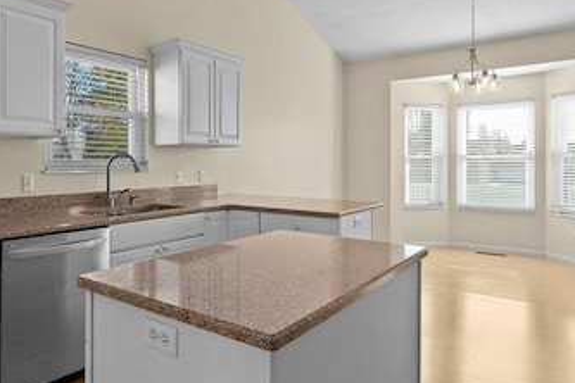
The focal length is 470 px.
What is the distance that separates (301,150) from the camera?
19.1 feet

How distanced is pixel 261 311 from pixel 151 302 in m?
0.27

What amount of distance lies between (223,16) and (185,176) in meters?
1.68

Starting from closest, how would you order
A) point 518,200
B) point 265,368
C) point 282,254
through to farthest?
point 265,368 → point 282,254 → point 518,200

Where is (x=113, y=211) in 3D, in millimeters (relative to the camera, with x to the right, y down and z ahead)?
(-1210, 134, 3086)

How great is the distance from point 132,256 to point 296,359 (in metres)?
2.00

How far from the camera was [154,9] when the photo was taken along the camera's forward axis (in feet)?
12.1

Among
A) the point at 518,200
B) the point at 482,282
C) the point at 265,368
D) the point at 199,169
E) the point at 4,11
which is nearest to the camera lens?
the point at 265,368

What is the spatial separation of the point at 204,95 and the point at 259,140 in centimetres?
130

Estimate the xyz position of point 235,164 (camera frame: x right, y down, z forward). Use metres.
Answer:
(-0.55, -0.28, 4.70)

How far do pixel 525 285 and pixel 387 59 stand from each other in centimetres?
329

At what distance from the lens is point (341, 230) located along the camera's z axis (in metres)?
3.33

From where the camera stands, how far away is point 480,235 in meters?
6.90

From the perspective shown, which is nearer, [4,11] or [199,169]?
[4,11]

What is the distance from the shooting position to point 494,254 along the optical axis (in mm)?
6605

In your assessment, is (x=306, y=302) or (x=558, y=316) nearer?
(x=306, y=302)

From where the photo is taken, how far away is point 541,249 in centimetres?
658

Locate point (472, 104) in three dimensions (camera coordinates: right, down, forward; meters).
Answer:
(2.50, -1.25, 6.89)

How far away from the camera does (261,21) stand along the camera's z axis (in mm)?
5005

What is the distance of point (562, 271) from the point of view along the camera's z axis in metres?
5.75

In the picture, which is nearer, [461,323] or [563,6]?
[461,323]

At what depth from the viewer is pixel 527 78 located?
6519mm

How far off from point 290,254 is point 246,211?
75.1 inches
